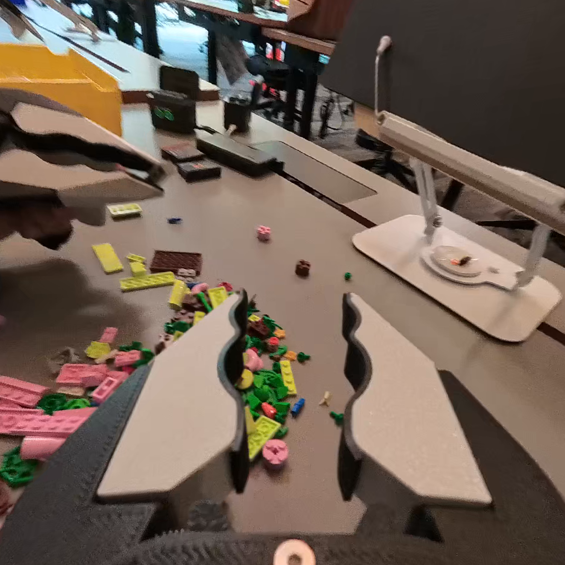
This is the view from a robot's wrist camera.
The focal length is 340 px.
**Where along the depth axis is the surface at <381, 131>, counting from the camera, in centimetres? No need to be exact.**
36 centimetres.

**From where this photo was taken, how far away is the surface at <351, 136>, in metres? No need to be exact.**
3.37 metres.

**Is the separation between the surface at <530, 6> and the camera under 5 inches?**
No.

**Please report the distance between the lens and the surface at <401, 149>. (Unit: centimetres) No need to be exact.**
36 centimetres.

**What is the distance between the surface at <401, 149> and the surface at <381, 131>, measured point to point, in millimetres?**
28 millimetres.

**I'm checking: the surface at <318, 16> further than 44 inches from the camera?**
Yes.

